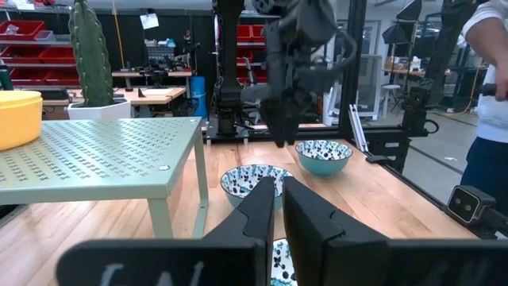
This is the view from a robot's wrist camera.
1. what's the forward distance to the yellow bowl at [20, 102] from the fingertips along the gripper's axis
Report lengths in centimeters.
17.6 centimeters
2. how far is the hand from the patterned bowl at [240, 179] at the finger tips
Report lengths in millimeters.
332 millimeters
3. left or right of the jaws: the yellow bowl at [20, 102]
Left
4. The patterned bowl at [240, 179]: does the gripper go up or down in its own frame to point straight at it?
Down
